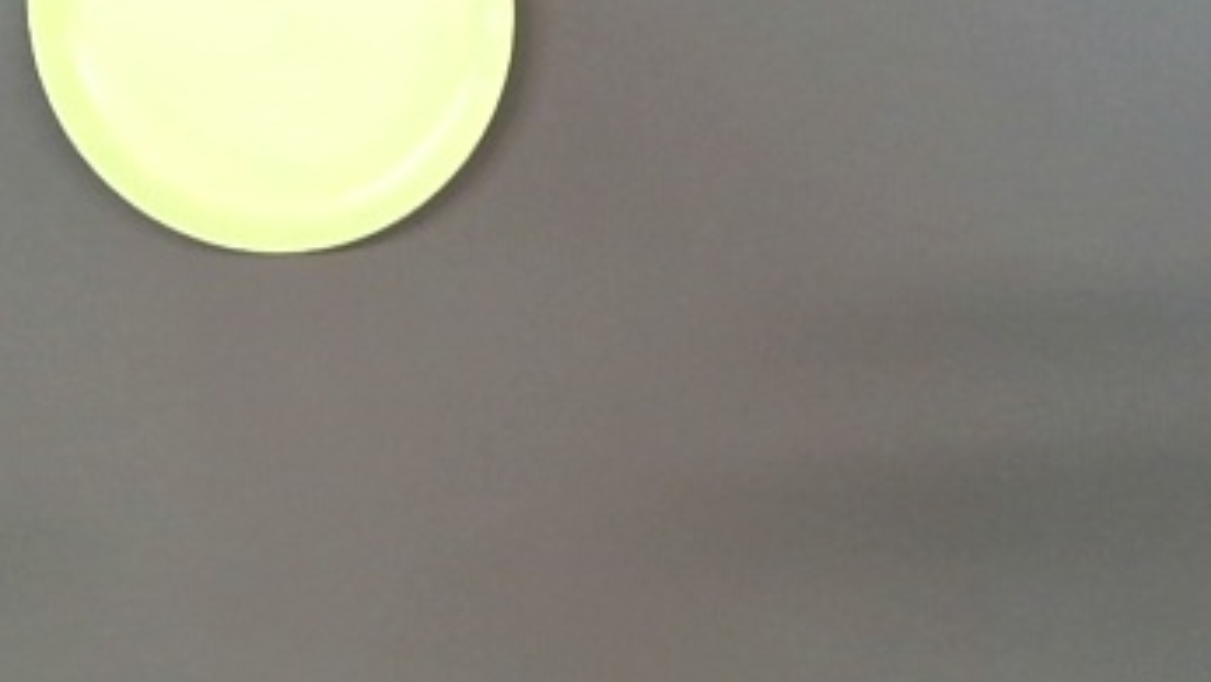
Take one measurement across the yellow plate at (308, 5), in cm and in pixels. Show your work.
Real span ~ 18.6 cm
Edge pixels: (29, 5), (512, 5)
Apparent span = 512 - 29 = 483 px
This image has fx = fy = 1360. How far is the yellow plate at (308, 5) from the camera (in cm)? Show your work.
Depth = focal length * real span / apparent span = 1360 * 18.6 / 483 = 52.4 cm
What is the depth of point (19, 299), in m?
0.558
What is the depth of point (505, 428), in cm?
57.4
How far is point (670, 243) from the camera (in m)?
0.559
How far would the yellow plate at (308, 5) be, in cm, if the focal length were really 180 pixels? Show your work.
Depth = focal length * real span / apparent span = 180 * 18.6 / 483 = 6.9 cm
